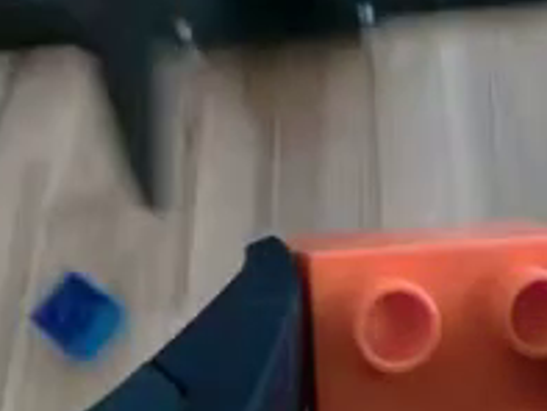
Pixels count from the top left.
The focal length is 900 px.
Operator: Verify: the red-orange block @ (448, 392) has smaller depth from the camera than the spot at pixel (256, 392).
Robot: No.
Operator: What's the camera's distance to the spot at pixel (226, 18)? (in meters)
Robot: 0.524m from the camera.
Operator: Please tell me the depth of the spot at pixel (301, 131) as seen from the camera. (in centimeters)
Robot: Its depth is about 50.2cm.
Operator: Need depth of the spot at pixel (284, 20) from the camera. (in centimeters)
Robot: Roughly 51.7cm.
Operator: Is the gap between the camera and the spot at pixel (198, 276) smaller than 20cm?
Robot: No.
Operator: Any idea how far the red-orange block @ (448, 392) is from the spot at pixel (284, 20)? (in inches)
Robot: Straight line: 17.3in.
